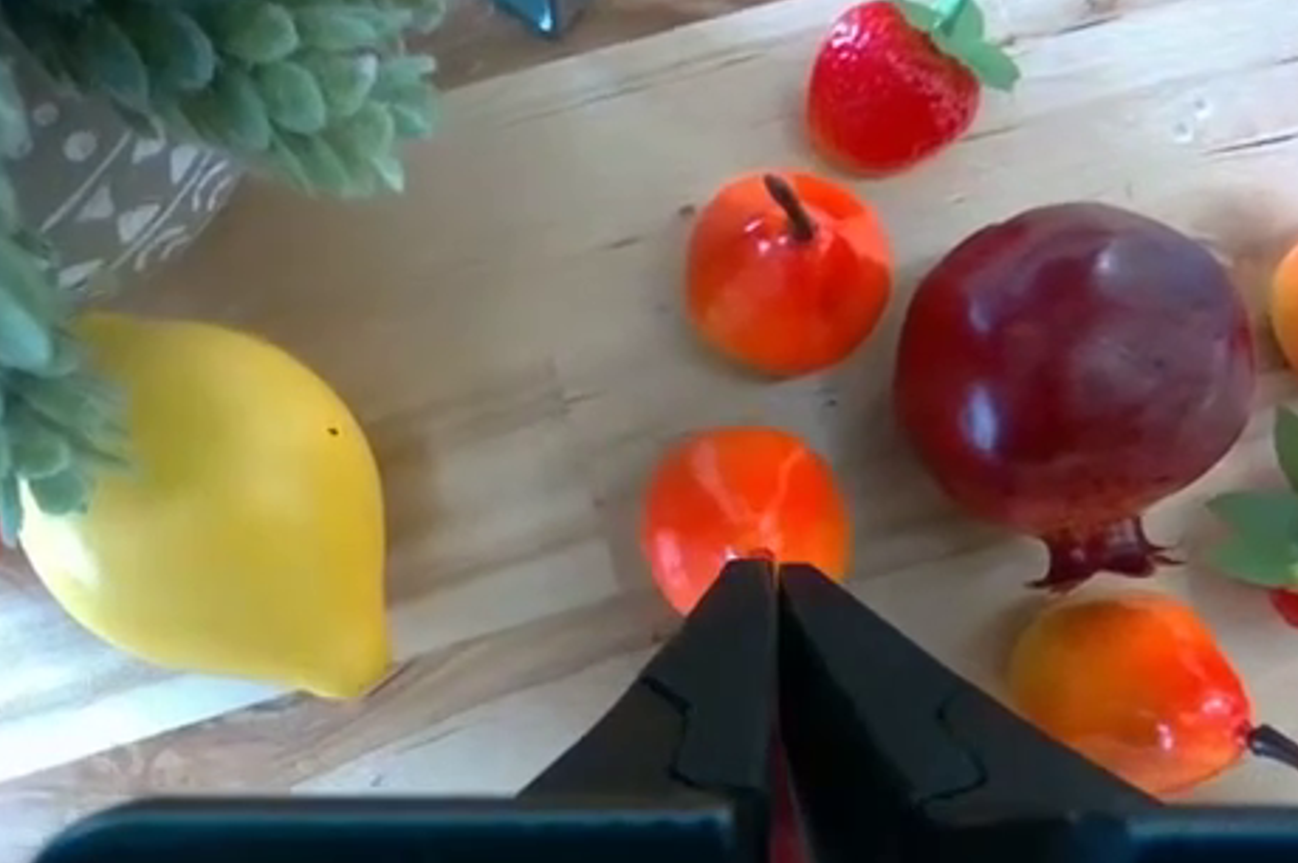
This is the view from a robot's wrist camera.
[request] width check, the fruit seen at (1073, 370) vs 3 cm: is it wider
[reply] Yep
[request] Straight-line distance, the green potted plant seen at (213, 32) to the fruit seen at (1073, 370) in centimetres?
[reply] 10.4 cm
[request] Give me the depth of the fruit seen at (1073, 370). Give it in centimetres.
[reply] 11.9 cm
